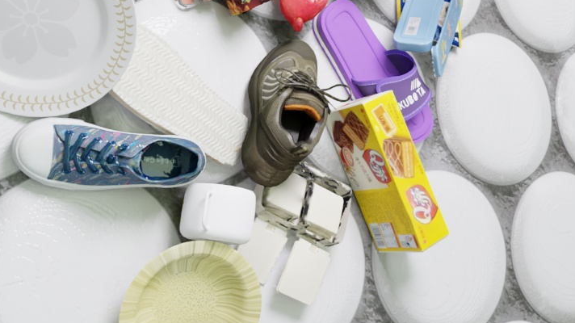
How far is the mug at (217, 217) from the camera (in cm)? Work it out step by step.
Edges: (181, 213), (255, 213)
Real size across the line of sight ≈ 9.5 cm
Size in the image = 255 - 181 = 74 px
Focal length ≈ 740 px
Depth = focal length · real size / size in the image = 740 · 9.5 / 74 = 95.0 cm
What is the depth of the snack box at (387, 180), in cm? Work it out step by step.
Edges: (357, 99), (418, 251)
Real size across the line of sight ≈ 24.2 cm
Size in the image = √((418 - 357)² + (251 - 99)²) = 164 px
Depth = focal length · real size / size in the image = 740 · 24.2 / 164 = 109.2 cm
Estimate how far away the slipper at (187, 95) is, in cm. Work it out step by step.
Edges: (128, 62), (240, 148)
Real size across the line of sight ≈ 18.7 cm
Size in the image = √((240 - 128)² + (148 - 62)²) = 141 px
Depth = focal length · real size / size in the image = 740 · 18.7 / 141 = 98.1 cm
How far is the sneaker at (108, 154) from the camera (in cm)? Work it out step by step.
Edges: (11, 144), (198, 176)
Real size across the line of sight ≈ 22.9 cm
Size in the image = √((198 - 11)² + (176 - 144)²) = 190 px
Depth = focal length · real size / size in the image = 740 · 22.9 / 190 = 89.2 cm
